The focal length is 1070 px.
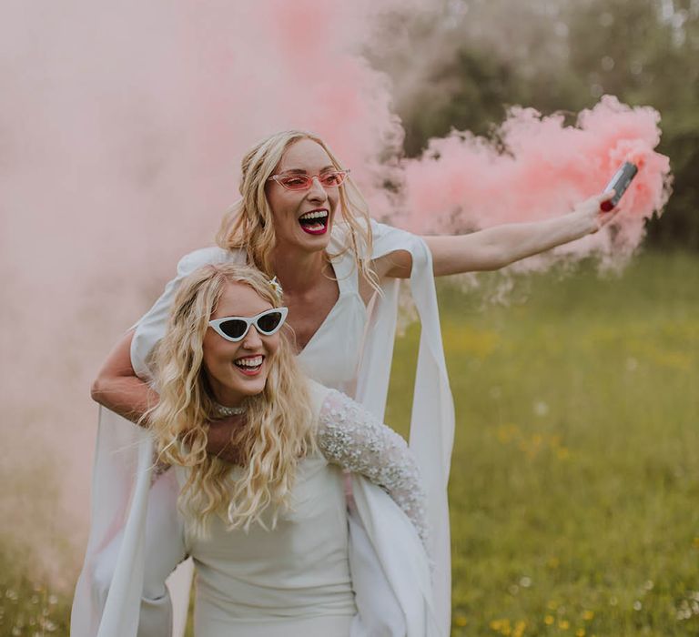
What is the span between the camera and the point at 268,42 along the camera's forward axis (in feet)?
14.5

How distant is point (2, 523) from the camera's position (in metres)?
4.89

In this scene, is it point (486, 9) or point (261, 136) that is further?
point (486, 9)

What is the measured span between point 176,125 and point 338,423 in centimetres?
201

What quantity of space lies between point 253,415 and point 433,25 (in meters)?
7.06

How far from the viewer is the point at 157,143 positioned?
15.0 feet

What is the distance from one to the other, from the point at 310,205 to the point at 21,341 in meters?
2.04

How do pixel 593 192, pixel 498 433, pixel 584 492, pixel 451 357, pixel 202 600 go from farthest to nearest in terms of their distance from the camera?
pixel 451 357 > pixel 498 433 > pixel 584 492 > pixel 593 192 > pixel 202 600

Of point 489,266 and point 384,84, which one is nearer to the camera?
point 489,266

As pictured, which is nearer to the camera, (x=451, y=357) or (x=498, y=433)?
(x=498, y=433)

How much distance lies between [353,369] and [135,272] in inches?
60.4

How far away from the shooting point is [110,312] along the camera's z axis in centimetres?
463

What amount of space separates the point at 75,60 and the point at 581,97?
7.78 metres

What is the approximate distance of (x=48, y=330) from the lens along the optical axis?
15.4 ft

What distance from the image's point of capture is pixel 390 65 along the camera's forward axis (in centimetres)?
582

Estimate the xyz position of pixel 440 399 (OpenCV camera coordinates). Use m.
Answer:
(0.31, 0.27, 3.62)

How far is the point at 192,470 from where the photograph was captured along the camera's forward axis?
3.02 meters

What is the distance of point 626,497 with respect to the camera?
266 inches

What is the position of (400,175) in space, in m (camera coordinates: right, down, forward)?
(0.20, -0.56, 4.18)

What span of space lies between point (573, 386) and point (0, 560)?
19.8 ft

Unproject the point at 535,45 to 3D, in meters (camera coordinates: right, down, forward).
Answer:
(2.14, -3.15, 12.29)

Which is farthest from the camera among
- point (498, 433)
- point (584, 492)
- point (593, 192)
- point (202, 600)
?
point (498, 433)

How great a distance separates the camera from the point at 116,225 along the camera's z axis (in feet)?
15.0
